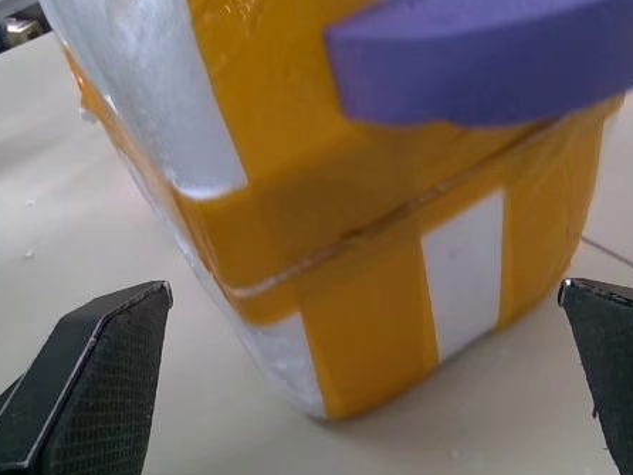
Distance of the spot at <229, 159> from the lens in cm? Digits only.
13.3

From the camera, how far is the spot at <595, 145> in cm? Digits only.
22.0

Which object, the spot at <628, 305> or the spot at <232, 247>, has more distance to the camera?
spot at <232, 247>

